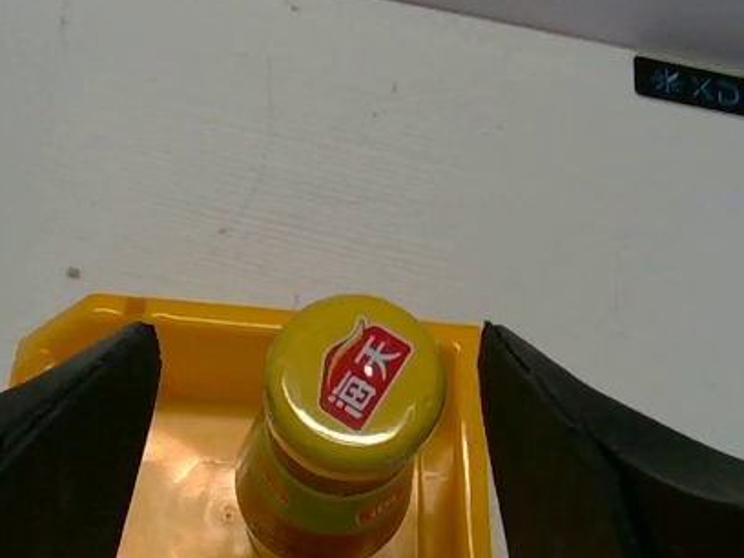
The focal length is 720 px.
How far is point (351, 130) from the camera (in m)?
0.391
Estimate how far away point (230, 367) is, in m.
0.276
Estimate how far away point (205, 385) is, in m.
0.293
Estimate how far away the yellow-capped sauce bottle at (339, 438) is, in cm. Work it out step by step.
Physical size ≈ 2.8 cm
Endpoints: (260, 417), (413, 459)
Size in the image = √((413 − 260)² + (459 − 417)²) = 159 px
Depth = focal length × physical size ÷ size in the image = 720 × 2.8 ÷ 159 = 12.7 cm
